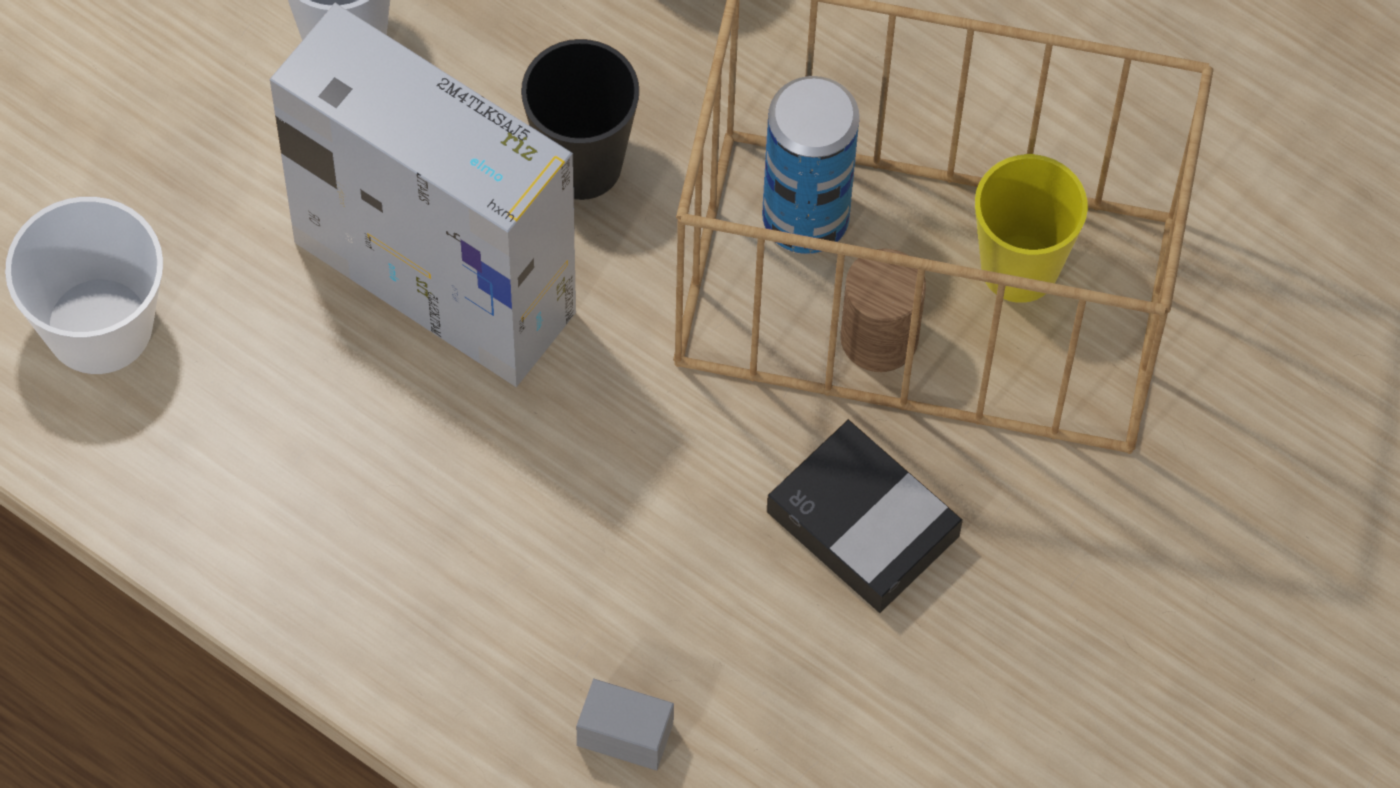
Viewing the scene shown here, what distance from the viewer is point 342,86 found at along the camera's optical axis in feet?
8.11

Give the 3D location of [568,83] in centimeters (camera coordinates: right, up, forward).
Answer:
(-7.9, 18.6, 264.7)

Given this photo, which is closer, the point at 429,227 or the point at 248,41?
the point at 429,227

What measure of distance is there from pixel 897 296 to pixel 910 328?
5.3 cm

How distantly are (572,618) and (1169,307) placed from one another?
39.8 cm

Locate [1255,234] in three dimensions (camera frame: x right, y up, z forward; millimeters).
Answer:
(337, 97, 2672)

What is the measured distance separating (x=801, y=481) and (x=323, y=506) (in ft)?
0.92

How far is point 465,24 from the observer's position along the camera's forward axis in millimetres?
2724

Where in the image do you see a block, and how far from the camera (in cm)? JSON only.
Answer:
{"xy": [625, 724], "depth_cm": 249.7}

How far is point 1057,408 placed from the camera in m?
2.57

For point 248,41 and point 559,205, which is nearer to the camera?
point 559,205

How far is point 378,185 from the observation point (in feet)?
8.20

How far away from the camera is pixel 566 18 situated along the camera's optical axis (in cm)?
272.7

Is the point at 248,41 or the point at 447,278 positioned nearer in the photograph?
the point at 447,278

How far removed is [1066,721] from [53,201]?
27.09 inches

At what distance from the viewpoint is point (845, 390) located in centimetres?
261.6

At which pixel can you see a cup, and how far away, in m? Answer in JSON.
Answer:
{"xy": [1028, 220], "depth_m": 2.650}

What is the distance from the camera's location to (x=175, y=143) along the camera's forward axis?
8.814 ft

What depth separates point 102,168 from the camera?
267.9cm
